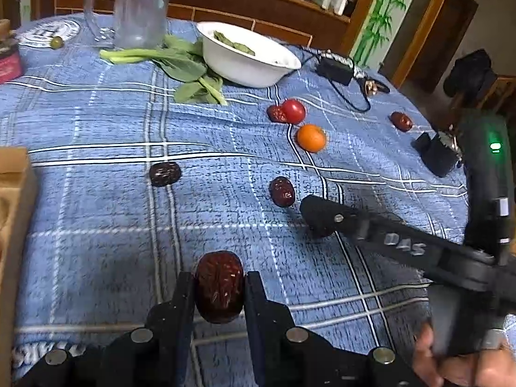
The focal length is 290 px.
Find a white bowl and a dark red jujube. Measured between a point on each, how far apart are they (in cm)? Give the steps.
White bowl: pixel (249, 62), depth ≈ 31.2 cm
Dark red jujube: pixel (219, 285), depth ≈ 11.1 cm
Difference in the image plane ≈ 20.7 cm
Depth difference = 31.2 - 11.1 = 20.1 cm
Total distance = √(difference in the image plane² + depth difference²) = √(20.7² + 20.1²) = 28.9 cm
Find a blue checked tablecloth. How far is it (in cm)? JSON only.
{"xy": [109, 218], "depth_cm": 19.6}
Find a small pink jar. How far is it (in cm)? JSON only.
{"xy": [1, 62], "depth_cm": 24.8}
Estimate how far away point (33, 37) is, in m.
0.358
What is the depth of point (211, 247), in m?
0.201
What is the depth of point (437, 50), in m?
2.881
